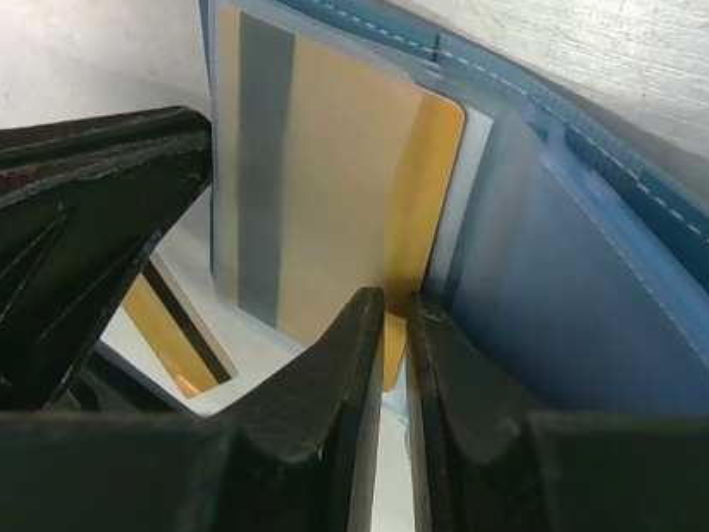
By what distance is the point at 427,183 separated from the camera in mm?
125

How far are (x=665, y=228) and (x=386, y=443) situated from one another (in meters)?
0.117

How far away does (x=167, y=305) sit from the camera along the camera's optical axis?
247 millimetres

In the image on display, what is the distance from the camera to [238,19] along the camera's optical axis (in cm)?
13.2

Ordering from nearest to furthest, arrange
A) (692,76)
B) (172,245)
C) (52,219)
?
1. (692,76)
2. (52,219)
3. (172,245)

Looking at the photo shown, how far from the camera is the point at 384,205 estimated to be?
0.134 m

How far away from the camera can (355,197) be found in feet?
0.451

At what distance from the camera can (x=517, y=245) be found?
0.371 feet

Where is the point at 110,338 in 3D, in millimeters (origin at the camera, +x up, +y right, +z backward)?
(-31, -105, -305)

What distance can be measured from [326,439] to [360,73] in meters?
0.074

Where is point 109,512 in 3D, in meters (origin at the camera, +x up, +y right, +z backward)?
(-0.011, -0.011, -0.032)

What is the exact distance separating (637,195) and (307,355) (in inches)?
2.13

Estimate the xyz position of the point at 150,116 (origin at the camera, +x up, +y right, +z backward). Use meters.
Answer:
(0.035, -0.048, -0.160)

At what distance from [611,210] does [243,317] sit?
116mm

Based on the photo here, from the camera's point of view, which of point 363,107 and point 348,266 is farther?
point 348,266

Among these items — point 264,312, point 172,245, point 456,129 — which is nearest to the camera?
point 456,129

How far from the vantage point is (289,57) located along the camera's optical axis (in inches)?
5.07

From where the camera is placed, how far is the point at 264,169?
150 mm

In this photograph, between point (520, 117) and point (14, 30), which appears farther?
point (14, 30)

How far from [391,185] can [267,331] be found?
70 mm

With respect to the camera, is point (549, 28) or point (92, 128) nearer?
point (549, 28)

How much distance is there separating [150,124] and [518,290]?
0.307ft

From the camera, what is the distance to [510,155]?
10.8cm
